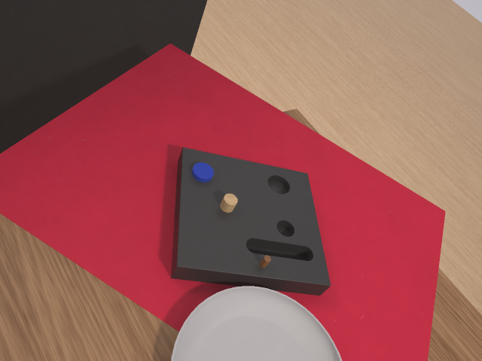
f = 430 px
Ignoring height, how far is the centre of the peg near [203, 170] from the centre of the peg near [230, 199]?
57 mm

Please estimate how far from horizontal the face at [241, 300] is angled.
32 degrees

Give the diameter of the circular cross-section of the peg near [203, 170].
28 mm

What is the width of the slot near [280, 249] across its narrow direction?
21 mm

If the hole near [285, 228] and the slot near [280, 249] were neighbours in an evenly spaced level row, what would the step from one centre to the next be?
35 mm

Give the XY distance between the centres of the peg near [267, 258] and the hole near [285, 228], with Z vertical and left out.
69 mm

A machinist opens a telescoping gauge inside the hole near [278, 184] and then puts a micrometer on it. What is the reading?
33 mm

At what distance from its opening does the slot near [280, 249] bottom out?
19 mm

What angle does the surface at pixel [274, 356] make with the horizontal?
0 degrees

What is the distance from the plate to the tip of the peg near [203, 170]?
7 mm

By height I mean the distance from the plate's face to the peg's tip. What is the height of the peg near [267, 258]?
14 mm

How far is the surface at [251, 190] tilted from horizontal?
0 degrees

